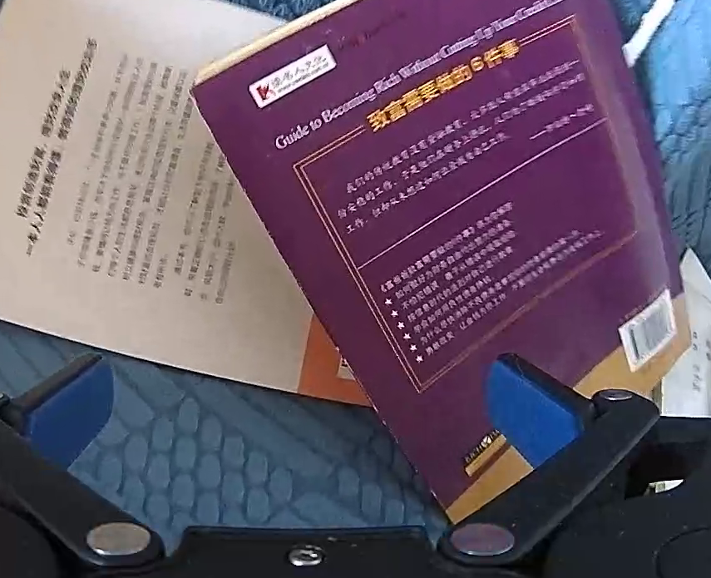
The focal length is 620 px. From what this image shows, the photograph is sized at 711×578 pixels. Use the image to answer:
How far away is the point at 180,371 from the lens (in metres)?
0.241

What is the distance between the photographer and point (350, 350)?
0.695 ft

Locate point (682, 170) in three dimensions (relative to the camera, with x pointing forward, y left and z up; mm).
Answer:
(249, -148, 48)

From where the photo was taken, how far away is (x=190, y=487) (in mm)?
216

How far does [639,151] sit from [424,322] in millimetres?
109

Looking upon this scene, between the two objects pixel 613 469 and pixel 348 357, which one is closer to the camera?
pixel 613 469

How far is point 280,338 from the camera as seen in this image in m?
0.246

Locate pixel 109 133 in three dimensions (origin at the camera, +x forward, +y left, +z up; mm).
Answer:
(216, 92, 57)

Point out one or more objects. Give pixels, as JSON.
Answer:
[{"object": "yellow bottom strip", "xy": [629, 374]}]

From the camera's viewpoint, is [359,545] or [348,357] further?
[348,357]

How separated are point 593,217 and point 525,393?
13.2 cm

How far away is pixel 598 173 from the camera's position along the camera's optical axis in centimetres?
22.3

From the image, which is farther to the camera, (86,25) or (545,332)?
(545,332)

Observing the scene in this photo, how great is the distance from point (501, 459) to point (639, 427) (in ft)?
0.541

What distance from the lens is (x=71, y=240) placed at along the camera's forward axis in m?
0.214

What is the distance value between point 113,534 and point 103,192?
7.07 inches

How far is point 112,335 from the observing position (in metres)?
0.220

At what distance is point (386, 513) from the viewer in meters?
0.240
